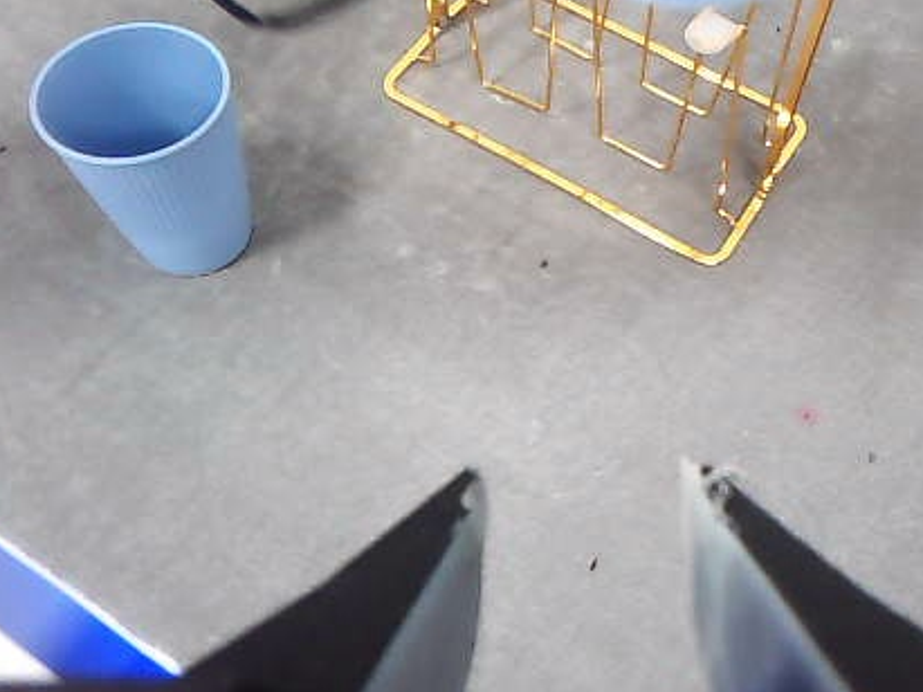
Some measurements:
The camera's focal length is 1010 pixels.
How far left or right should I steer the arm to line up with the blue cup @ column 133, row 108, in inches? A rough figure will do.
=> It comes to 9 inches to the left.
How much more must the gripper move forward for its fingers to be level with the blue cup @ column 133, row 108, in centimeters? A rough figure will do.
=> Still 38 centimeters.
